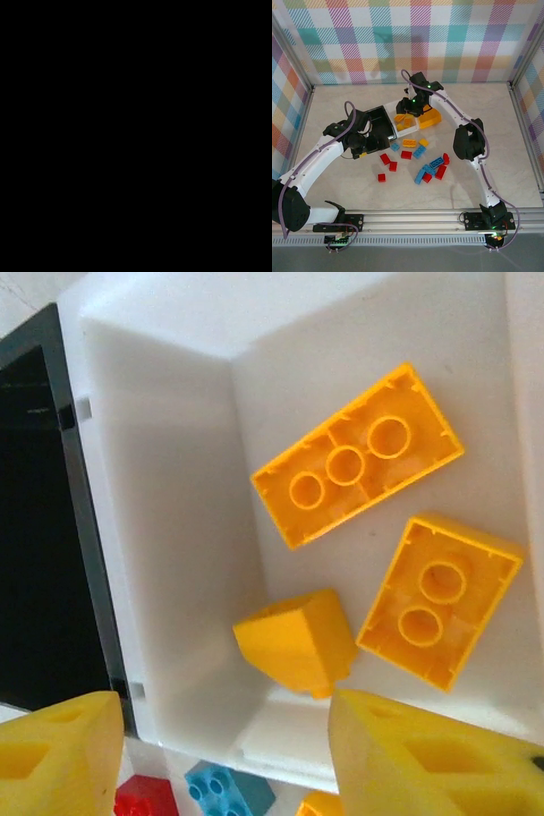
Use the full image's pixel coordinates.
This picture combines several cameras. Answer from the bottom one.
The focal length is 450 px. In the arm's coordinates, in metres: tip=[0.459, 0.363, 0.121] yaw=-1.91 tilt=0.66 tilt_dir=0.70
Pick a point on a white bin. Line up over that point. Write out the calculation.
White bin: at (167, 499)
Where the gripper would land: (361, 604)
Error right in the image ≈ -0.051 m
Error up in the image ≈ 0.042 m
Image right, in the arm's axes = (cos(yaw), sin(yaw)) = (cos(-1.91), sin(-1.91)) = (-0.333, -0.943)
Image up, in the arm's axes = (-sin(yaw), cos(yaw)) = (0.943, -0.333)
Move = error right · image right + error up · image up = -0.051 · (-0.333, -0.943) + 0.042 · (0.943, -0.333) = (0.057, 0.034) m
Target = tip + move = (0.459, 0.363) + (0.057, 0.034) = (0.516, 0.397) m
Length of the move = √(0.057² + 0.034²) = 0.066 m
Lined up already (within 0.02 m)? 0.066 ≥ 0.02, so no
